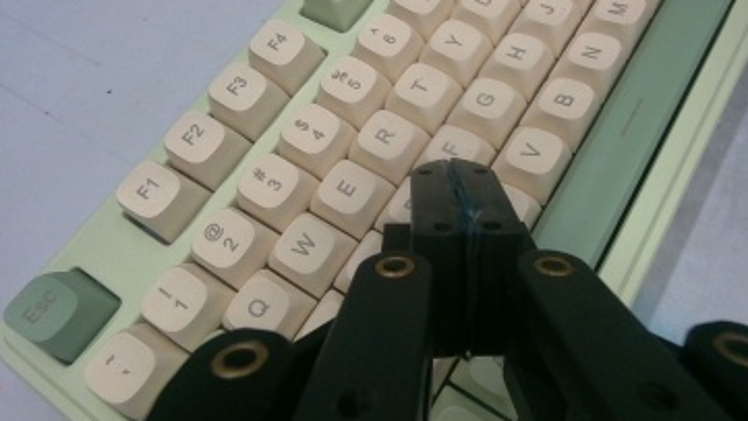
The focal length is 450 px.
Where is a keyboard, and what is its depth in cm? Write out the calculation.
Location: (297, 135)
Edges: (56, 258), (745, 62)
Span in the image = sqrt((745 - 56)^2 + (258 - 62)^2) = 716 px
Actual span ≈ 20.8 cm
Depth = focal length * actual span / span in the image = 450 * 20.8 / 716 = 13.1 cm
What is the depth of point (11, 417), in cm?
14.1
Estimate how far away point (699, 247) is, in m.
0.13
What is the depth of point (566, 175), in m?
0.12
